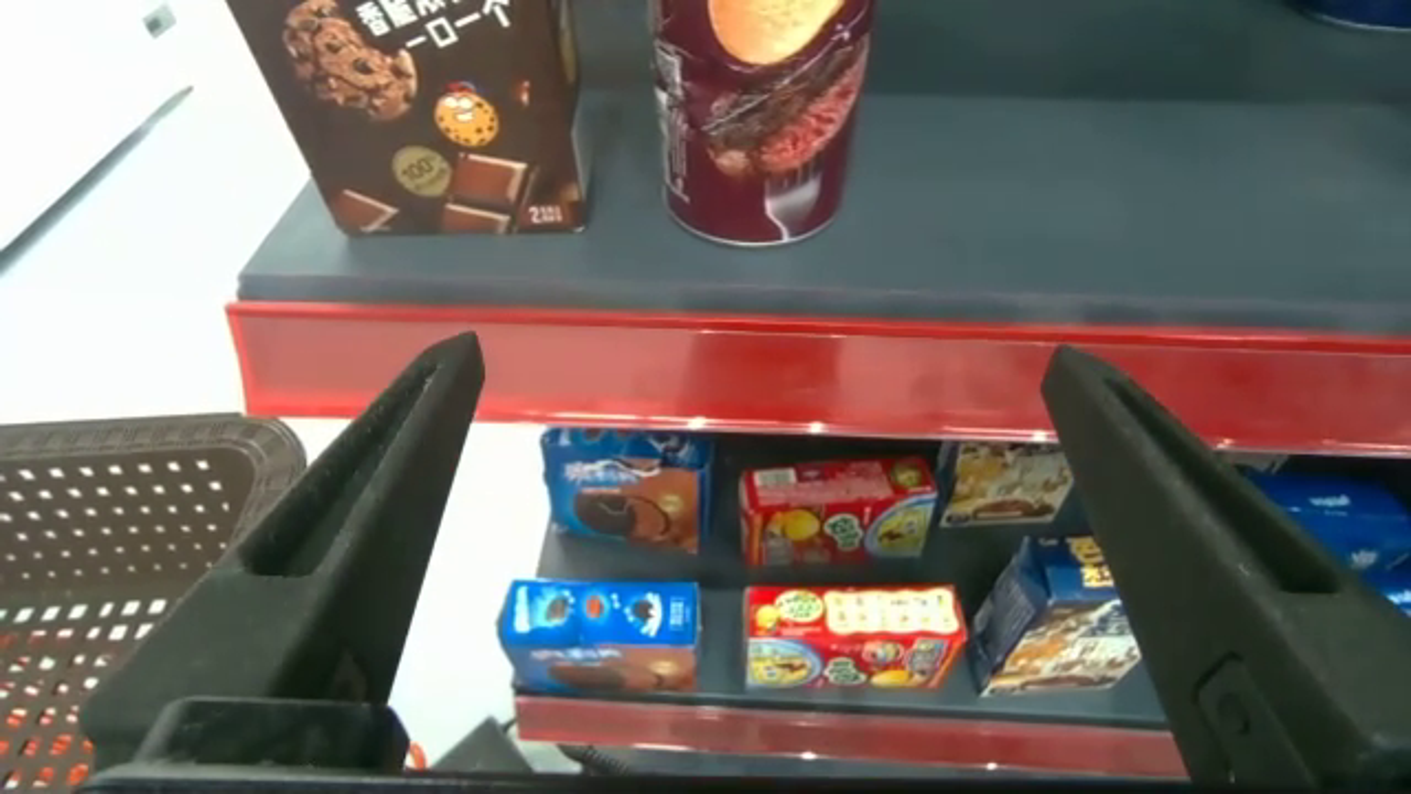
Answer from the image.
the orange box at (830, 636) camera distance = 49.7 centimetres
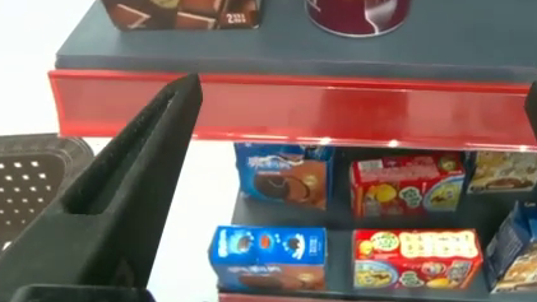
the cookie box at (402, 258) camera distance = 49.0 centimetres
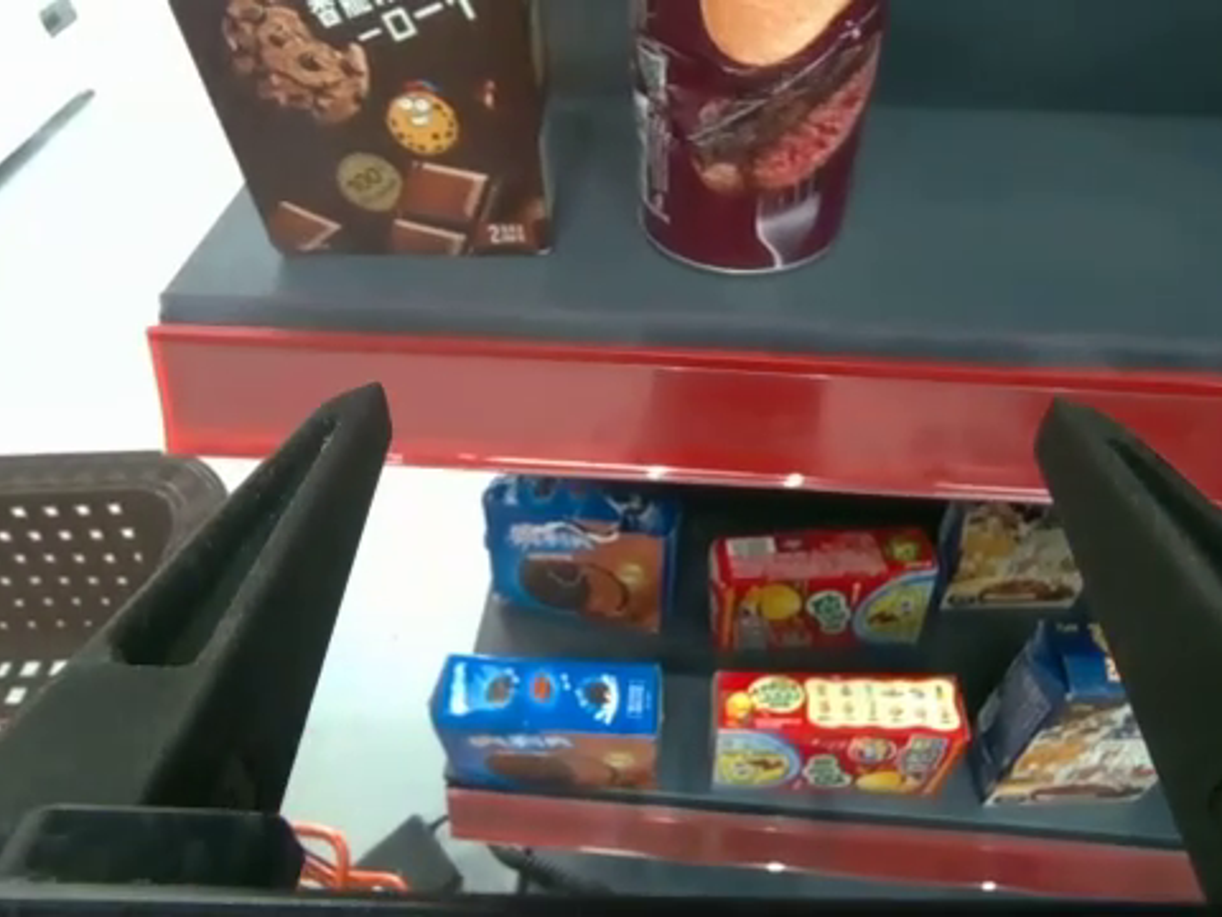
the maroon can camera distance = 20.7 centimetres
